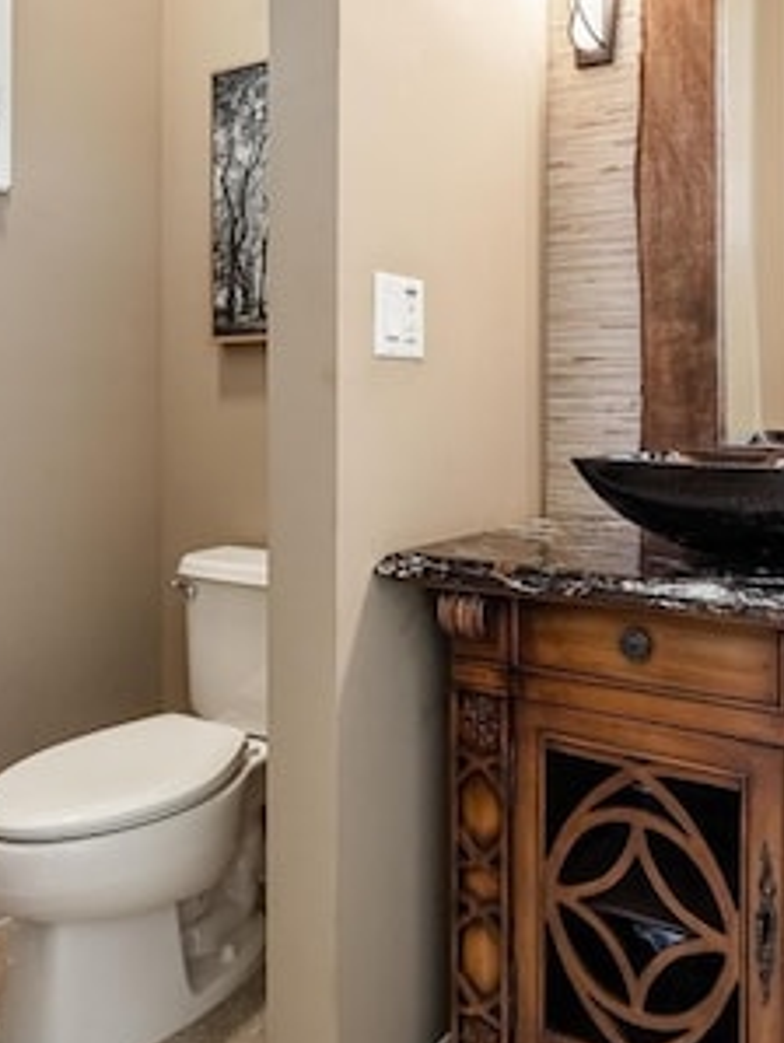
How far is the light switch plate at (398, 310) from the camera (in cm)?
145.4
